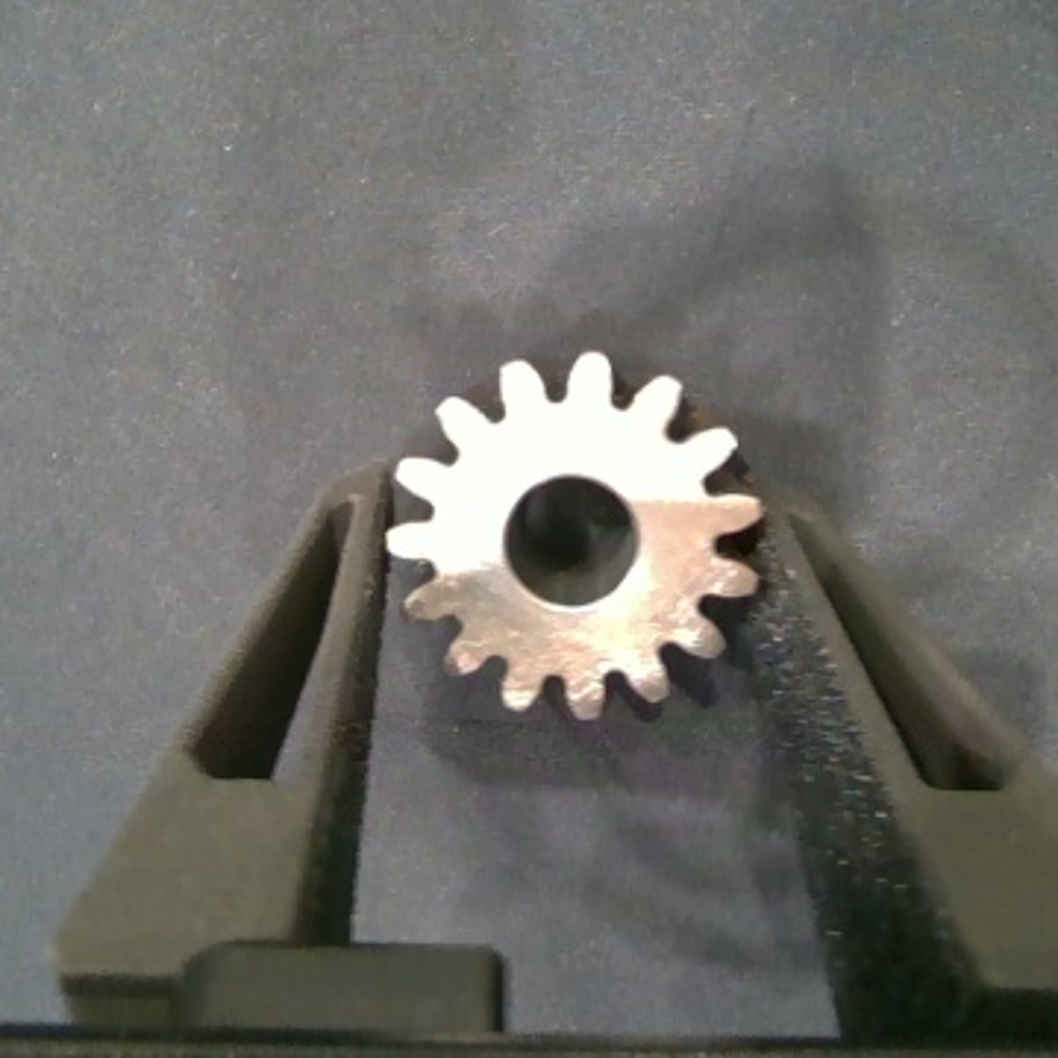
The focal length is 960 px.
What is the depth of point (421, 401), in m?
0.130
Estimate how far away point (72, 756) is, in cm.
14.6
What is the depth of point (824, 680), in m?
0.092
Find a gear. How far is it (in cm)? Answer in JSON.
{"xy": [577, 524], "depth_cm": 12.4}
